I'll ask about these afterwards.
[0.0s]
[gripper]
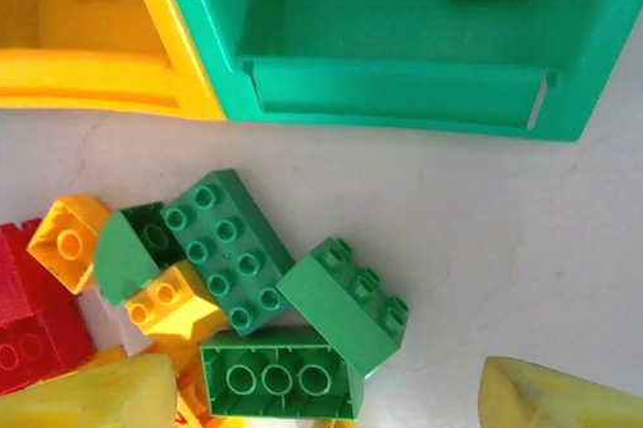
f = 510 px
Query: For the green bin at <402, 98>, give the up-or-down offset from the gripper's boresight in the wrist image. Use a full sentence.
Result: To bring the jaws onto the green bin at <402, 98> vertically in the wrist view, the gripper should travel 1.1 in up.
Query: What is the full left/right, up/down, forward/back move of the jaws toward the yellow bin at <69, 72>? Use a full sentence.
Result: For the jaws to reach the yellow bin at <69, 72>, they need to travel 3.8 in left, 1.2 in up and 4.7 in forward.
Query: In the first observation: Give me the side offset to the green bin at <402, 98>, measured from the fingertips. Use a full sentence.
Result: In the left-right direction, the green bin at <402, 98> is displaced from the claw by 0.9 in right.
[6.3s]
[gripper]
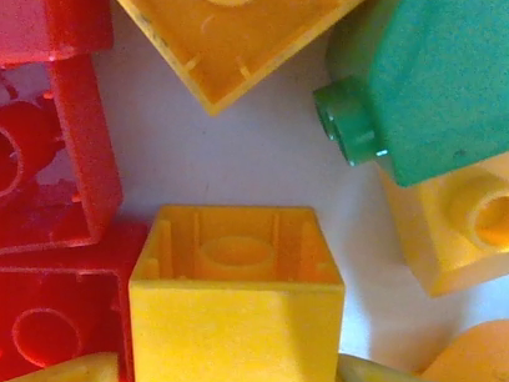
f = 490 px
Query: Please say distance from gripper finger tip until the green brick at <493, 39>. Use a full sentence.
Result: From the fingertips, the distance to the green brick at <493, 39> comes to 2.8 in.
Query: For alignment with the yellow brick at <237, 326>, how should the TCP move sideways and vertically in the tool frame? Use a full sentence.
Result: The sideways and vertical offset from the gripper's axis to the yellow brick at <237, 326> is 0.1 in right and 0.9 in up.
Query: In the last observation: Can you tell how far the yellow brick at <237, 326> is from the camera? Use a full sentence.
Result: The range from the camera to the yellow brick at <237, 326> is 2.9 in.
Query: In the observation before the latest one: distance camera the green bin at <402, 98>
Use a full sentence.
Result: The green bin at <402, 98> sits 6.4 in from the camera.
